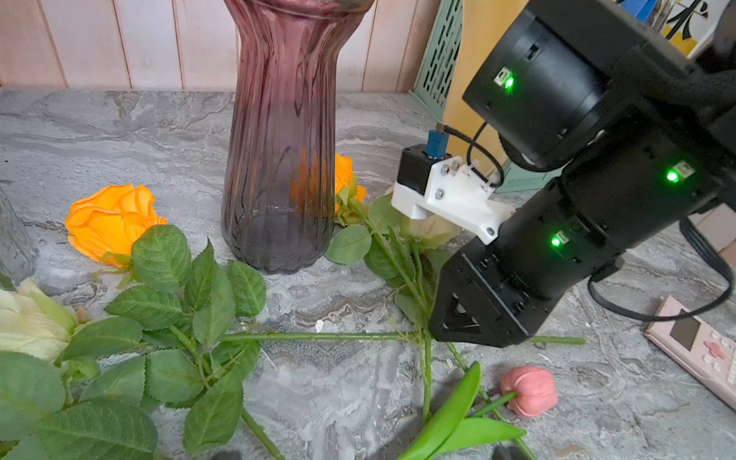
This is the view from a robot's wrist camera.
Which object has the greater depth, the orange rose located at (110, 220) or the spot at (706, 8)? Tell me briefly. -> The more distant is the spot at (706, 8).
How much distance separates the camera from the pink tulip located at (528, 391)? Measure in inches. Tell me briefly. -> 11.0 inches, roughly.
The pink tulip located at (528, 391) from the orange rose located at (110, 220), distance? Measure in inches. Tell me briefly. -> Looks like 13.4 inches.
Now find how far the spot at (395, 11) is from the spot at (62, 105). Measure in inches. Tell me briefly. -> That's roughly 18.3 inches.
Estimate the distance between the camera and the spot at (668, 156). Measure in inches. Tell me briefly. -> Looks like 6.3 inches.
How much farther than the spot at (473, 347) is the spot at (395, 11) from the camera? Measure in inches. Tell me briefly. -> Roughly 10.5 inches farther from the camera.
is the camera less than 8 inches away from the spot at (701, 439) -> no
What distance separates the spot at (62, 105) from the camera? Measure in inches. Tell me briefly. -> It's about 16.3 inches away.
